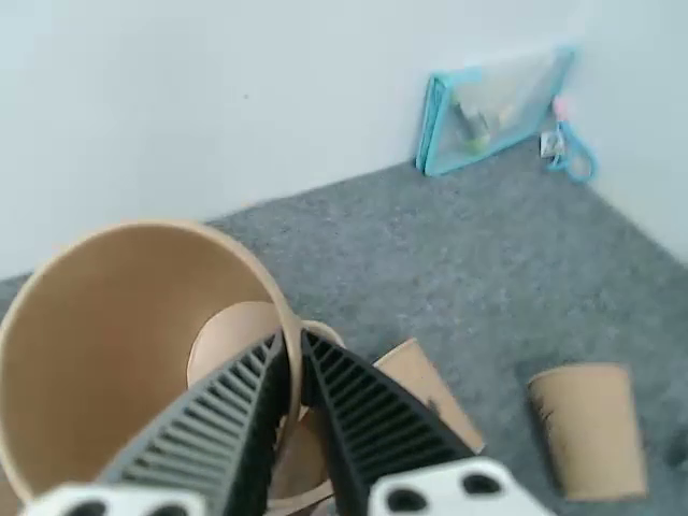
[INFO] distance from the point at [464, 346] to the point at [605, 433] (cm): 10.8
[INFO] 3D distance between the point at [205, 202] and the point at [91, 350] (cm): 29.9
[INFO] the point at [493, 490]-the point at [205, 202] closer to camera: point at [493, 490]
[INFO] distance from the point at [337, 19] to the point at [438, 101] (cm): 16.0
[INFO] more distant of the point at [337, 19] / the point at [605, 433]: point at [337, 19]
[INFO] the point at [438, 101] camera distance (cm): 52.1
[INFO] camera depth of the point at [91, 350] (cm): 16.3
